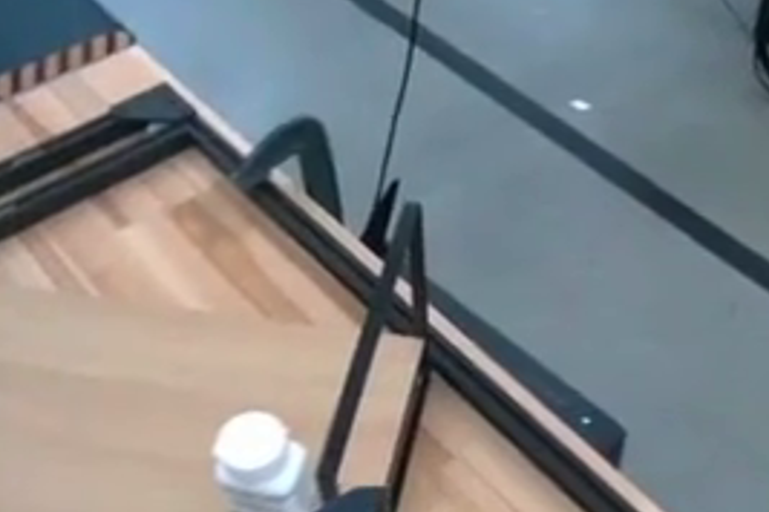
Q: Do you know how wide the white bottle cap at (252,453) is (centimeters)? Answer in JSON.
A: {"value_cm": 4.2}
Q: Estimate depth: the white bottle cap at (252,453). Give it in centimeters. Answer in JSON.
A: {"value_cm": 53.1}
